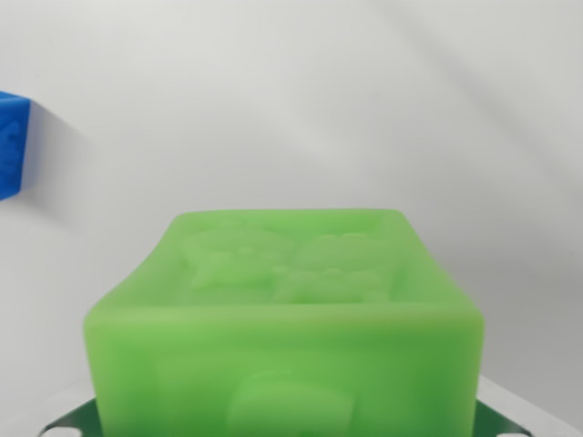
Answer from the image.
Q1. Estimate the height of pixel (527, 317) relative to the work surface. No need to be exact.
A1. Its height is 0 inches.

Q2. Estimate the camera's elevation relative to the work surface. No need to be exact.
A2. It's 10 inches up.

